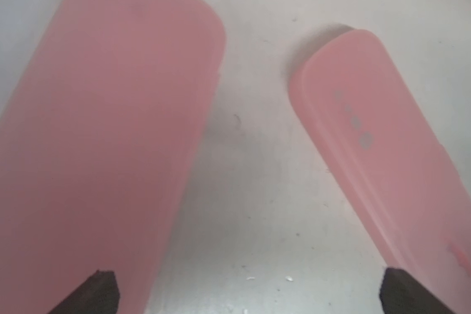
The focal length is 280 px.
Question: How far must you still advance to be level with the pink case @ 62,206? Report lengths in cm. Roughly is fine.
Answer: 3

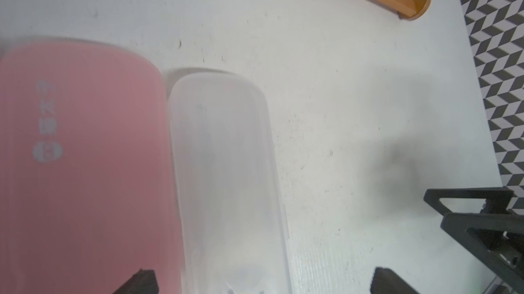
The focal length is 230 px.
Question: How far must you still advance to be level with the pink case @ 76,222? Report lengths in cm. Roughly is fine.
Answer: 3

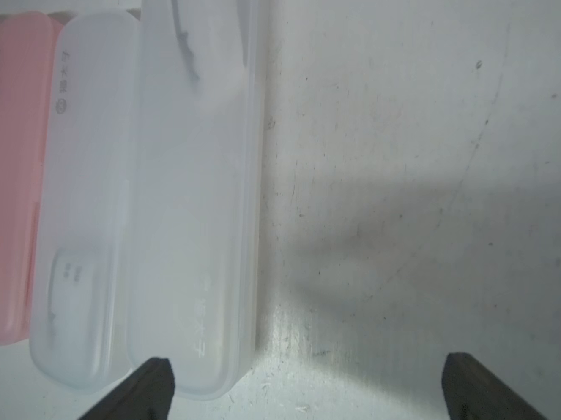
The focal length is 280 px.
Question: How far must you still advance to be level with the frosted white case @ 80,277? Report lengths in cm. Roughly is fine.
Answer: 7

